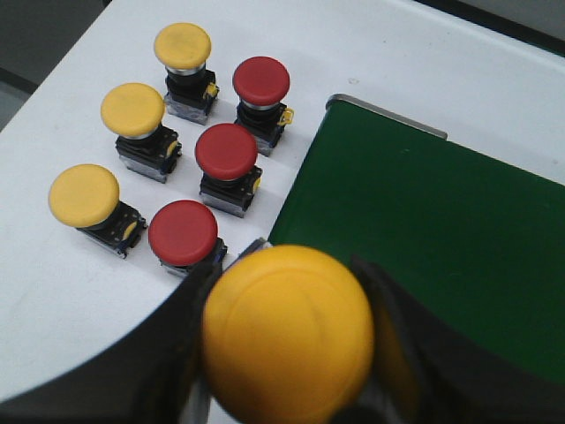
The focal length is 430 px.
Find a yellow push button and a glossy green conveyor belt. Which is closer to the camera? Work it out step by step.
Yellow push button: at (183, 44), depth ~ 29.2 cm
Glossy green conveyor belt: at (463, 227), depth ~ 26.1 cm
Compare the depths: 26.1 < 29.2
Closer to the camera: glossy green conveyor belt
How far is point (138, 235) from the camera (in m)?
0.308
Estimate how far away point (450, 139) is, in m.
0.366
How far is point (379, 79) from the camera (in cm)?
38.6
